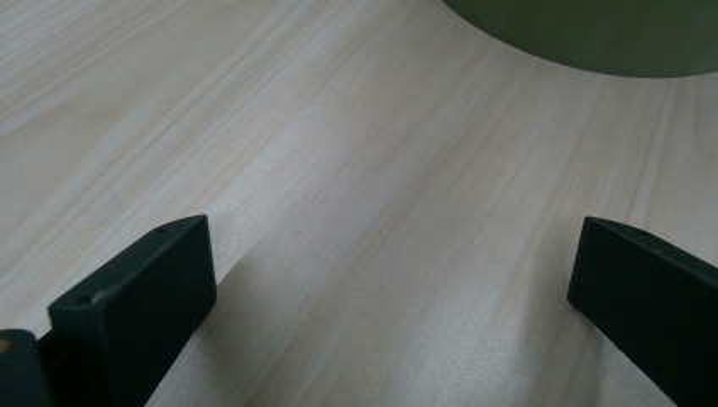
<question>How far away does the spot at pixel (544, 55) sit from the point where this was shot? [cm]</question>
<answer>13.8 cm</answer>
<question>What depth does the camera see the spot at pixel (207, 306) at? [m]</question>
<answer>0.081 m</answer>
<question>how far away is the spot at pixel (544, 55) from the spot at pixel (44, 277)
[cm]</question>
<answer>17.9 cm</answer>
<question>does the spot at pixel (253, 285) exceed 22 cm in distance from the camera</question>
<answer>No</answer>
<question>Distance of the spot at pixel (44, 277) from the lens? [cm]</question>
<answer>10.2 cm</answer>
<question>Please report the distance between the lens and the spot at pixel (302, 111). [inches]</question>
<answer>5.0 in</answer>
